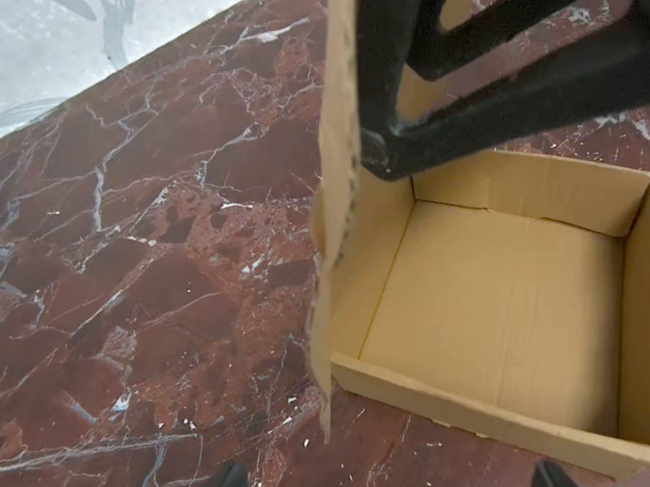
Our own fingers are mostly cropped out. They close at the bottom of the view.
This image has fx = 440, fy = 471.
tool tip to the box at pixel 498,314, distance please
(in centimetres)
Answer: Approximately 19.3 centimetres.
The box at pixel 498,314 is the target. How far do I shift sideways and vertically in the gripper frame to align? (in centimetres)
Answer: 6.8 centimetres to the right / 7.7 centimetres down.
